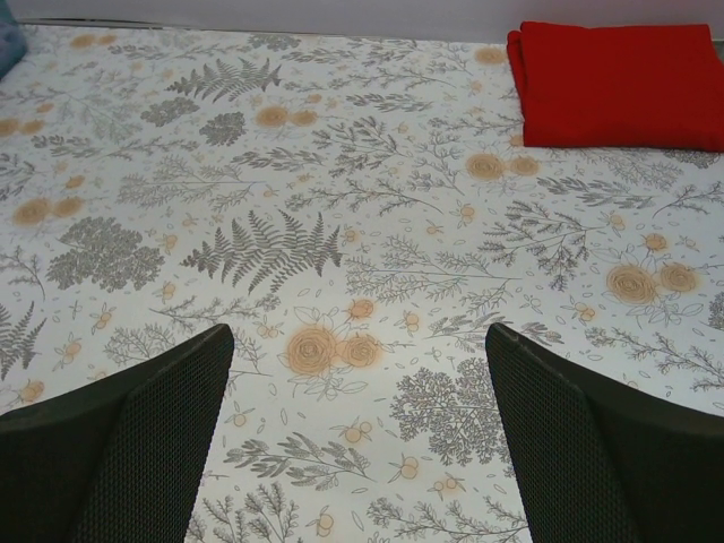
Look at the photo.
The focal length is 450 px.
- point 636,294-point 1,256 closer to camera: point 636,294
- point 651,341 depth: 35 cm
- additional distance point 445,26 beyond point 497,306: 23 cm
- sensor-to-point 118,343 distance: 39 cm
